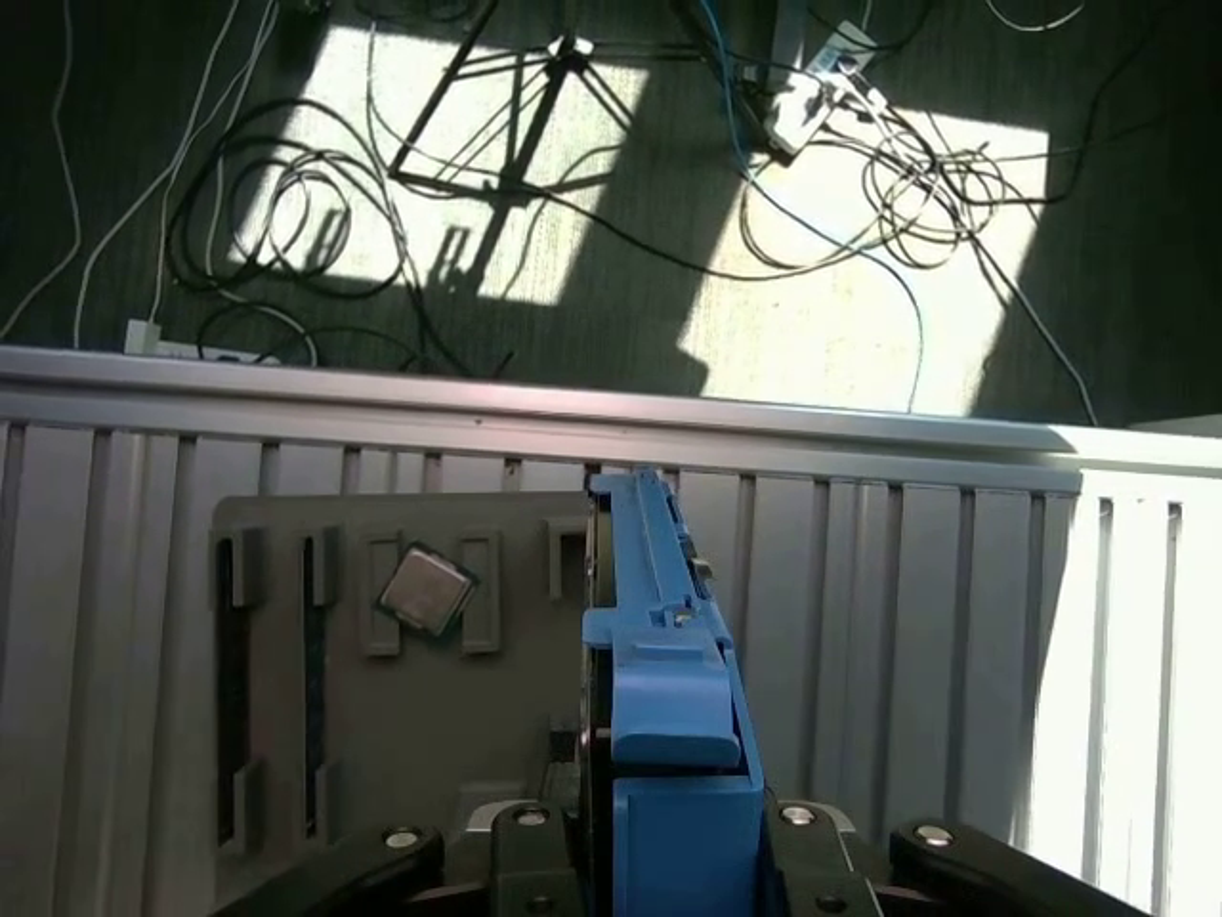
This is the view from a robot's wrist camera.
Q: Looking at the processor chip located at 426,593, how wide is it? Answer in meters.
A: 0.035
